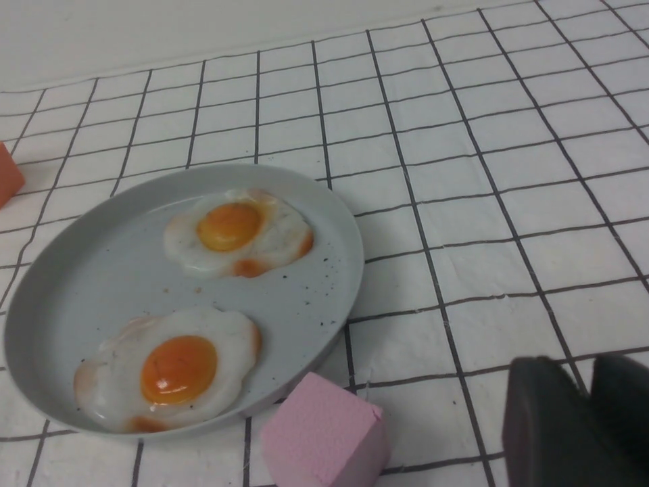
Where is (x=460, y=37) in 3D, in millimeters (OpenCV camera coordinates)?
(109, -166, 499)

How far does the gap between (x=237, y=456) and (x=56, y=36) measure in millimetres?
429

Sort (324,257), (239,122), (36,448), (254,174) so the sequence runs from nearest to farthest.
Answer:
1. (36,448)
2. (324,257)
3. (254,174)
4. (239,122)

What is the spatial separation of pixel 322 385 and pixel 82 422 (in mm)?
116

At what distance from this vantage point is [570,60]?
0.446m

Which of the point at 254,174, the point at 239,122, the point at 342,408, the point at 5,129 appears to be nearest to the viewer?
the point at 342,408

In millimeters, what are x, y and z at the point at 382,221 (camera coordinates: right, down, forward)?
(34, -13, 351)

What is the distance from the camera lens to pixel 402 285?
31.3 cm

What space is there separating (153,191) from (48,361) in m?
0.120

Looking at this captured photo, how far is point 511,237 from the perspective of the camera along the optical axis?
32.6cm

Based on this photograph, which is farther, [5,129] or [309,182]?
[5,129]

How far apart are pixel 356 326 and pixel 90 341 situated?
0.138m

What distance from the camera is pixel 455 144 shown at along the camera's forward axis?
0.395 metres

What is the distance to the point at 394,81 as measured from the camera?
0.467 metres

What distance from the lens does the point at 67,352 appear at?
0.311 m

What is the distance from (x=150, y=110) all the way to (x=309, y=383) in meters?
0.327

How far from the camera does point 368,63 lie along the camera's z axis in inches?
19.41

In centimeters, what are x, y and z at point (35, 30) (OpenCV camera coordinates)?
(-24.5, -18.1, 52.8)

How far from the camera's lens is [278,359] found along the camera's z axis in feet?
0.943

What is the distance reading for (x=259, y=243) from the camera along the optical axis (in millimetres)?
341

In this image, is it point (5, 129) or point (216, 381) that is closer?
point (216, 381)

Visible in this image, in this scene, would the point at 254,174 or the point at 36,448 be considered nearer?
the point at 36,448

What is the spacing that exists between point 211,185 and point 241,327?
11.7cm
